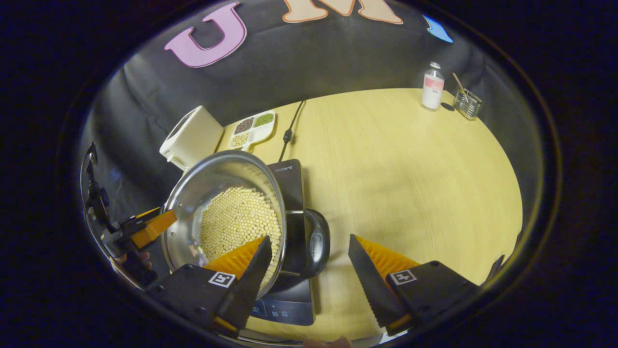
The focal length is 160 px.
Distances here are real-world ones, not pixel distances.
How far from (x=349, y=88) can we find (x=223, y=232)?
0.599m

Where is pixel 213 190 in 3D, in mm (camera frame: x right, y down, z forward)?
(-210, 31, 291)

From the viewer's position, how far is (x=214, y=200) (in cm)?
29.2

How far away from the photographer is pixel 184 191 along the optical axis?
9.84 inches

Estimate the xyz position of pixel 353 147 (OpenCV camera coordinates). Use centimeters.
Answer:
(8.8, -6.9, 29.9)

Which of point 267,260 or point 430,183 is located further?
point 430,183

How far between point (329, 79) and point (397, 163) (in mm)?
384

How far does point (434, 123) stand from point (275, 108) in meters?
0.531

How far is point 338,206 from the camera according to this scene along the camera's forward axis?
0.801ft

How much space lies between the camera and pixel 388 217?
213 mm

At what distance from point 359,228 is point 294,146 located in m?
0.236

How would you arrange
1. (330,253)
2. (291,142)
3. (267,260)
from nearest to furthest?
1. (267,260)
2. (330,253)
3. (291,142)

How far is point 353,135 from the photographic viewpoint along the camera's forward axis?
12.42 inches

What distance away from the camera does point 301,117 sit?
1.303ft

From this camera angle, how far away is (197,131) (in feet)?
1.237

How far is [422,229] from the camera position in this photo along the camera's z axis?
0.186 meters

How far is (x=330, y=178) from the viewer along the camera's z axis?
0.900 feet

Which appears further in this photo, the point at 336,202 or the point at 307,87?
the point at 307,87

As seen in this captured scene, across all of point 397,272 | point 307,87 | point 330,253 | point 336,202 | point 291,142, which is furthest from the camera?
point 307,87

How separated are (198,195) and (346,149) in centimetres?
33.9

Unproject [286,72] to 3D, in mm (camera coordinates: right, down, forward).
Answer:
(-75, -380, 381)

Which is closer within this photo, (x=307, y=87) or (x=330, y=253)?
(x=330, y=253)

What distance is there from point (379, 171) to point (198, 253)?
41.7 cm
